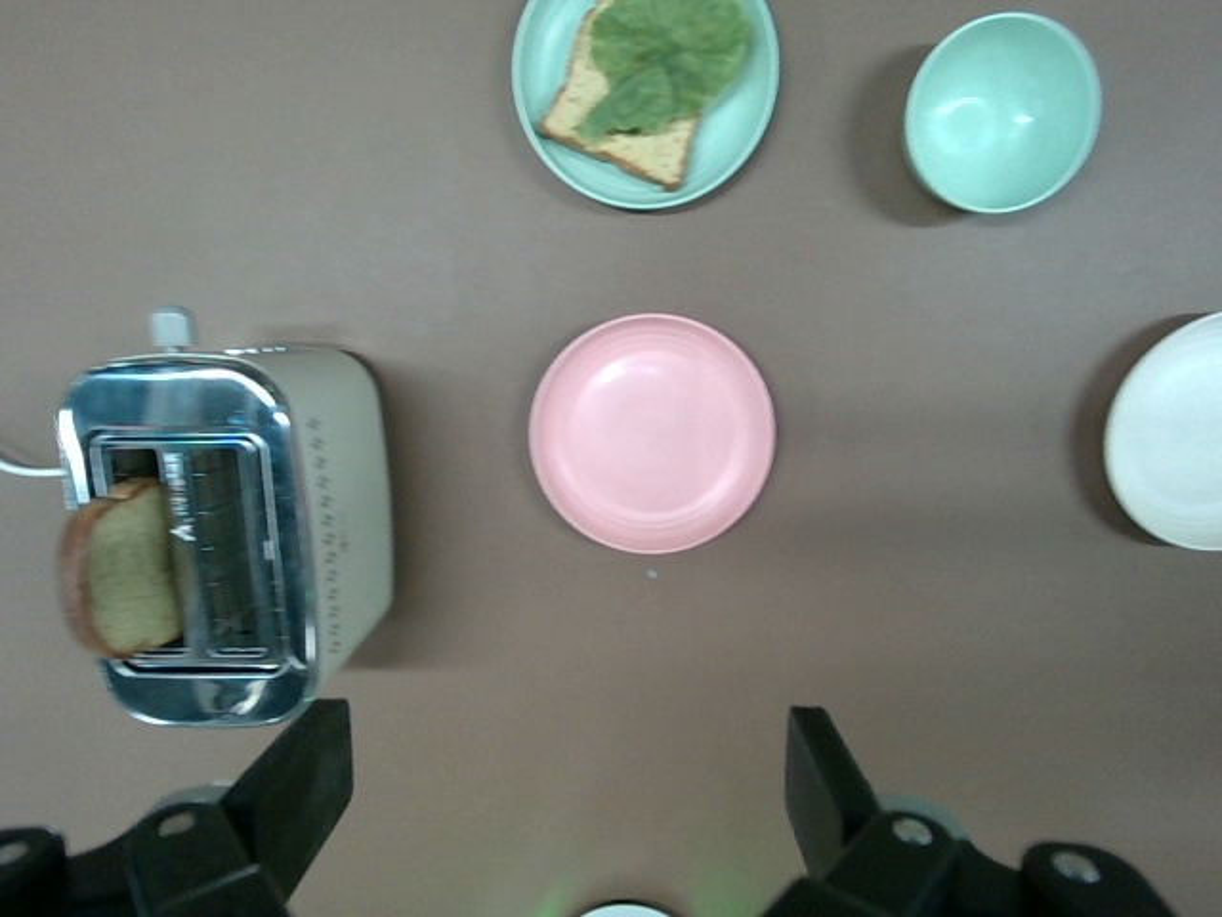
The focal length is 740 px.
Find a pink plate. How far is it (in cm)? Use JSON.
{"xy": [652, 411], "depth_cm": 62.7}
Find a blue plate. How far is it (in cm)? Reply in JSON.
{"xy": [736, 123], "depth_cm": 57.1}
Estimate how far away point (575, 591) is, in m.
0.658
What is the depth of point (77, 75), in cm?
58.5
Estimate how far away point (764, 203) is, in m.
0.592
